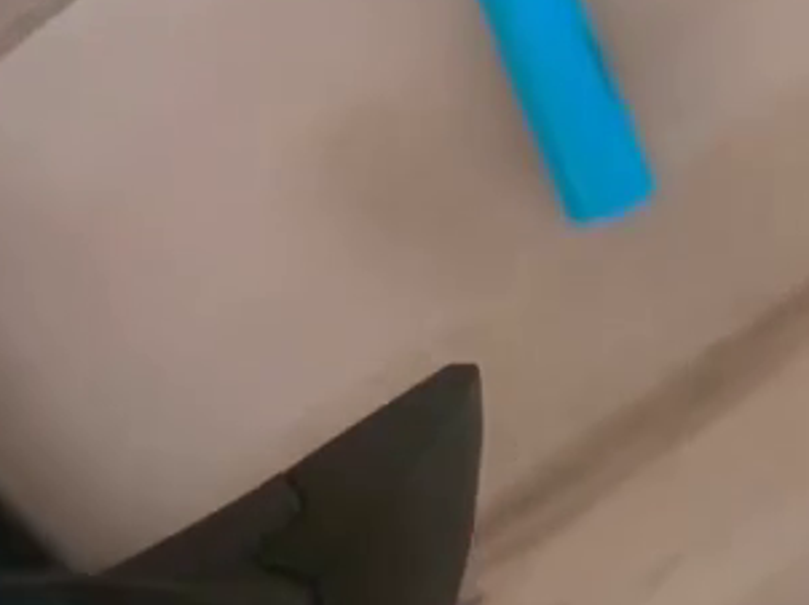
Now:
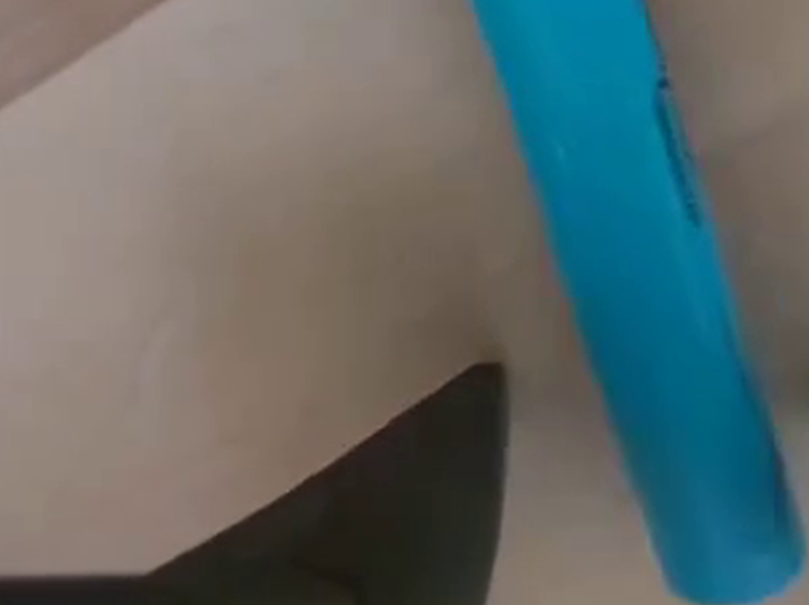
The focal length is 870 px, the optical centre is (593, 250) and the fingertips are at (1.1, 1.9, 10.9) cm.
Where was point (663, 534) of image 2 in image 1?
[556, 179]
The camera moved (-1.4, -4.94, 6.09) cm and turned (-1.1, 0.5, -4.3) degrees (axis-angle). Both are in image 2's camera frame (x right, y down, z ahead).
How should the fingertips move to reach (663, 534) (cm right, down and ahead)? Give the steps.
In image 1: (556, 179)
Lens distortion: small
Without the rotation = (556, 179) rotated by (1.1, -0.5, 4.3) degrees = (554, 159)
Disparity in y = 159 − 534 = -375 px
Pixels from centre = 159 − 250 = -91 px
Depth = (focal length × move down − pixels from centre × move ahead) / disparity = (870 × (-4.94) − (-91) × 6.09) / (-375) = (-4297.8 − (-554.19)) / (-375) = -3743.61 / (-375) = 10.0 cm
Right of the camera = (x − centre x) × depth / focal length = (663 − 593) × 10.0 / 870 = 0.8 cm
Down from the camera = (y − centre y) × depth / focal length = (534 − 250) × 10.0 / 870 = 3.3 cm
Offset = (right, down, depth) − fingertips = (0.8, 3.3, 10.0) − (1.1, 1.9, 10.9) = (-0.3, 1.4, -0.9) cm
Would the fingertips close on that exact spot? maybe
